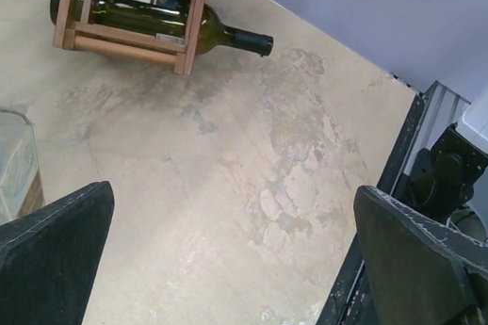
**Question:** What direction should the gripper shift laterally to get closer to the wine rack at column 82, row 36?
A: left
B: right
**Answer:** A

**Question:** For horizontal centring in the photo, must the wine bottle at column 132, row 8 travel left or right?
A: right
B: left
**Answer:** A

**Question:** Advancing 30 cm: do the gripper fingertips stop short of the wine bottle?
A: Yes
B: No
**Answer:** A

